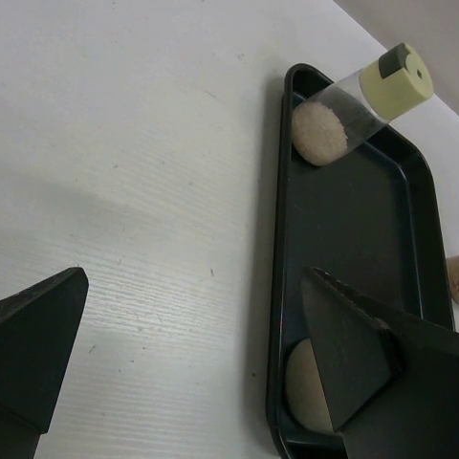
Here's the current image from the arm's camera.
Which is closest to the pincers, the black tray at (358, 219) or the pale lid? pale lid
